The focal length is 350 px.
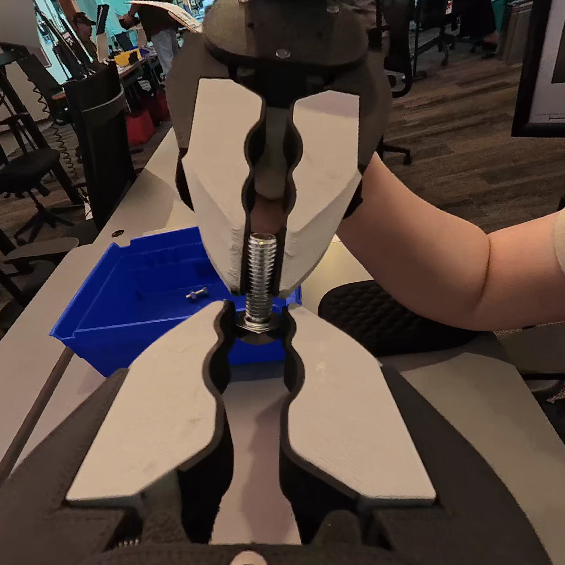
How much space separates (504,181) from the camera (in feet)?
6.79

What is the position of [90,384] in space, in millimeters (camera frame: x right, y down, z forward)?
(-272, 147, 458)

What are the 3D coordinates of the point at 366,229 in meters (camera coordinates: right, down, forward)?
(0.071, -0.042, 0.324)

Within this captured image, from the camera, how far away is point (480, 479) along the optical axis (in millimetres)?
64

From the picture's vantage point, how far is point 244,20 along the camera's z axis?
0.17 m

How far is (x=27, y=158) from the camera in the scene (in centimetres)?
260.5

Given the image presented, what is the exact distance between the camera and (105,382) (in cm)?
8.4

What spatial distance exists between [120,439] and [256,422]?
325 millimetres

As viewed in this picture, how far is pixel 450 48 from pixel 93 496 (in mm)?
5247

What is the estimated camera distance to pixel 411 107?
336.1cm

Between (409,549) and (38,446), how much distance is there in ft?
0.24

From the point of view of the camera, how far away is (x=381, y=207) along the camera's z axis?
0.32 metres

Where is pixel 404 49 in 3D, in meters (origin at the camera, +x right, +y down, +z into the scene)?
(0.608, -1.163, 2.051)

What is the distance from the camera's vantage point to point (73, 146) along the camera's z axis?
15.437ft

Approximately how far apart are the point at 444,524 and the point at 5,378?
2.132ft

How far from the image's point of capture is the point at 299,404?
3.13 inches
